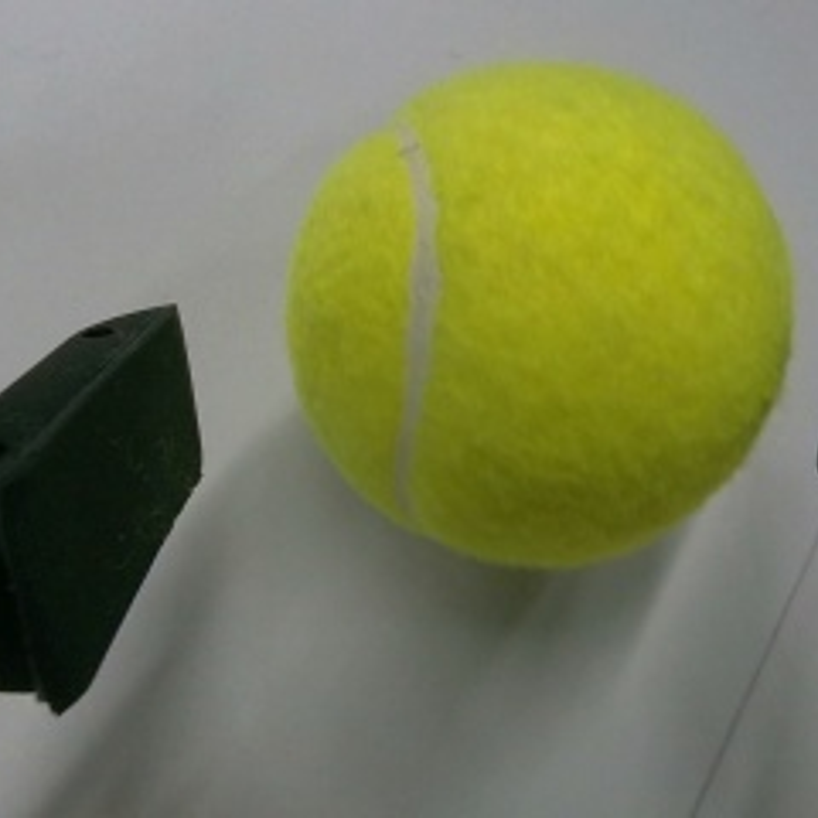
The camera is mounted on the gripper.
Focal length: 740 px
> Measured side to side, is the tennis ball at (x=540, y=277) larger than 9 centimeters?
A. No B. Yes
A. No
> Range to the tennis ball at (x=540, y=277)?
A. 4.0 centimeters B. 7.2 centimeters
B. 7.2 centimeters
